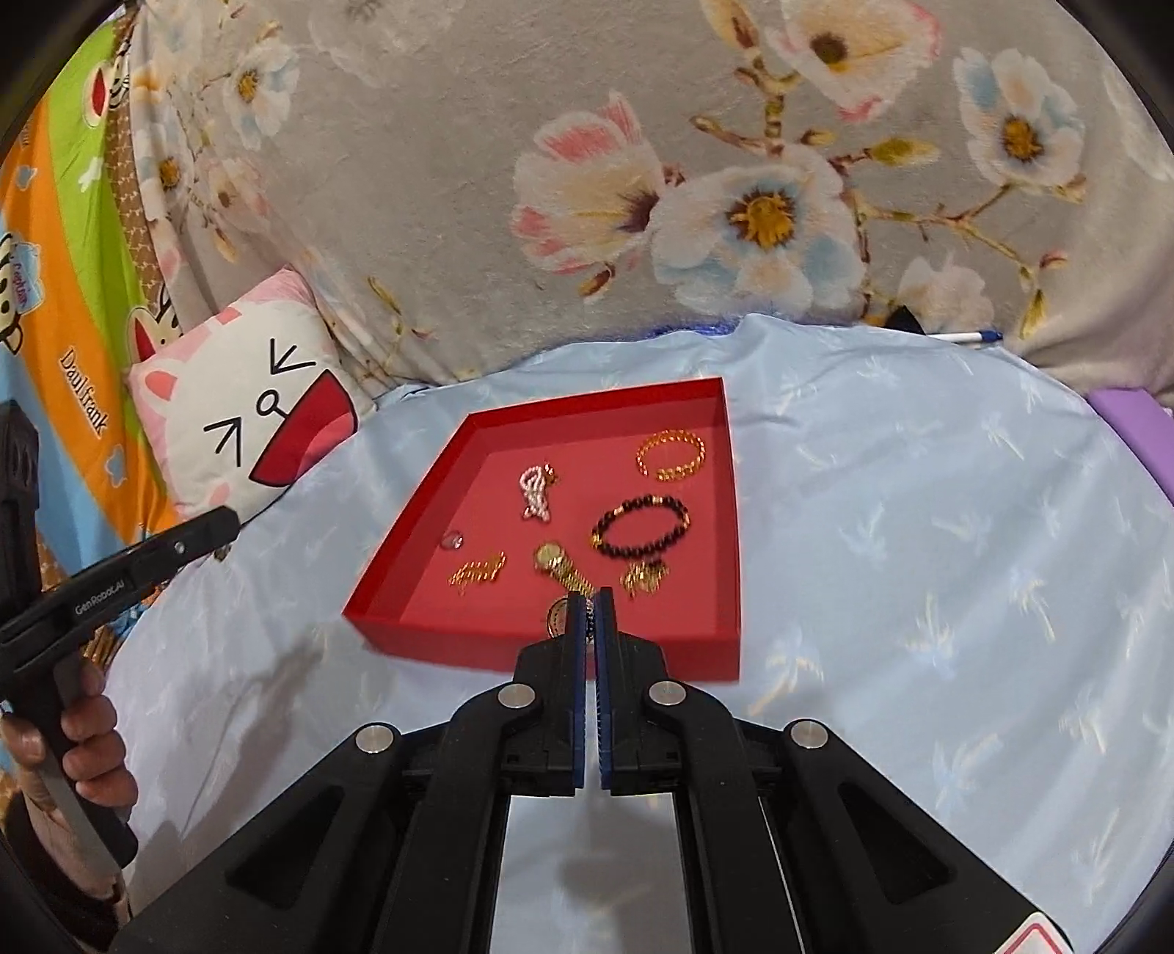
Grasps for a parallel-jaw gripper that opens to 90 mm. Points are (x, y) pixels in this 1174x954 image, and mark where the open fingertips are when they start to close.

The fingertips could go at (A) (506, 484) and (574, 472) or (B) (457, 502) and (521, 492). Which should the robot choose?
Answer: A

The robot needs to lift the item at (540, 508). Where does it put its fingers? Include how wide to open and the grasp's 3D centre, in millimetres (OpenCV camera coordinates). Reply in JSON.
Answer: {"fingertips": [[503, 491], [576, 468]], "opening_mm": 67, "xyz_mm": [-43, -12, 392]}

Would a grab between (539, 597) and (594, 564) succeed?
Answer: No

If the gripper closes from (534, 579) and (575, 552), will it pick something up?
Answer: Yes

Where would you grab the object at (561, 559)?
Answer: [[528, 580], [580, 549]]

